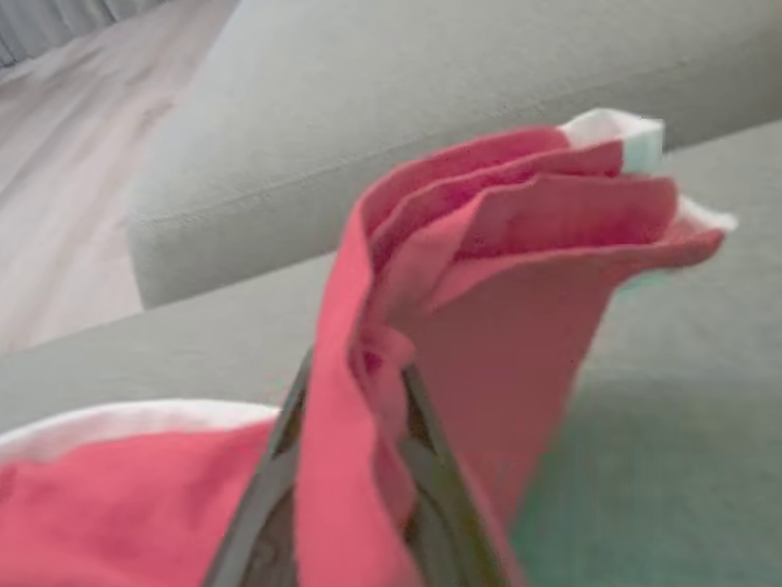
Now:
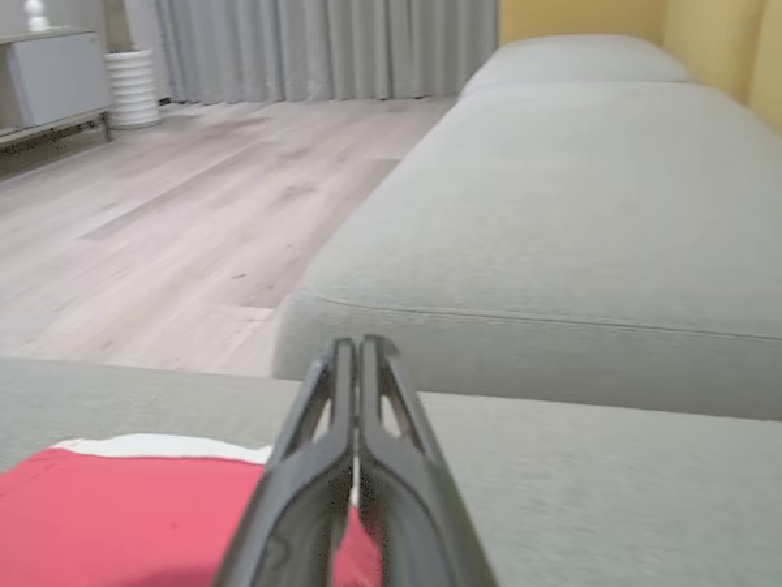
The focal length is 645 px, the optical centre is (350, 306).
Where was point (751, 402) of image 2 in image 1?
hidden
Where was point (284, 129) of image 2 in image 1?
[123, 53]
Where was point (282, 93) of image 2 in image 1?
[108, 14]
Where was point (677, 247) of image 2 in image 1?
[477, 32]
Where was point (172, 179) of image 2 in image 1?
[26, 149]
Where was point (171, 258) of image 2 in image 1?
[50, 231]
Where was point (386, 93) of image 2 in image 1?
out of view
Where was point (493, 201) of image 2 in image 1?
[296, 53]
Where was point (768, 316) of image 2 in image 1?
[576, 70]
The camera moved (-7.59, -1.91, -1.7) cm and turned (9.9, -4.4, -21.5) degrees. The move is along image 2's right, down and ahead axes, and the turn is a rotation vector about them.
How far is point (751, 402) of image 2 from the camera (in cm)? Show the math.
Same point in image 1: hidden, so can't triangulate
Estimated depth ~ 44.1 cm
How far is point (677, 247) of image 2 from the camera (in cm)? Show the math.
Same point in image 1: (477, 32)
Lens distortion: small
Without the rotation = (477, 32) rotated by (-9.9, 4.4, 21.5) degrees = (591, 220)
Shift in x = 591 - 677 = -86 px
Pixels from centre = 591 - 350 = 241 px
Depth = (focal length * move right - pixels from centre * move ahead) / shift = (645 * (-7.59) - 241 * (-1.7)) / (-86) = (-4895.55 - (-409.7)) / (-86) = -4485.85 / (-86) = 52.2 cm
